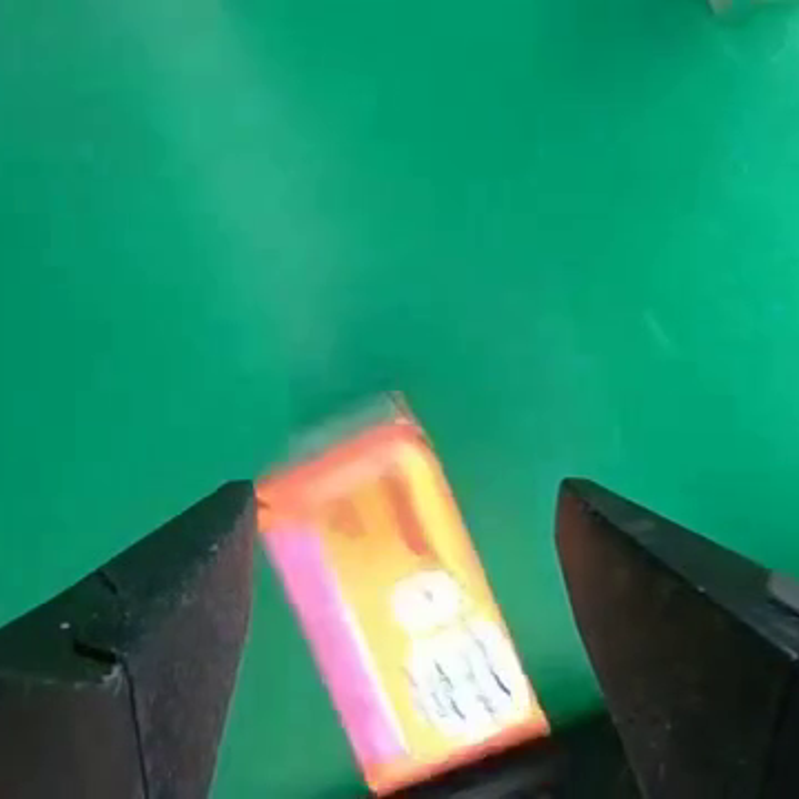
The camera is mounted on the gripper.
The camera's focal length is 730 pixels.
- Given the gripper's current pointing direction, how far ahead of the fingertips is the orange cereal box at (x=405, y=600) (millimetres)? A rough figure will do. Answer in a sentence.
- The axial distance from the jaws to the orange cereal box at (x=405, y=600) is 31 mm.
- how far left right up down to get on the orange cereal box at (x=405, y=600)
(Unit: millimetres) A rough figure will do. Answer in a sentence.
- The planar move that aligns the end effector with the orange cereal box at (x=405, y=600) is 1 mm left and 37 mm down.
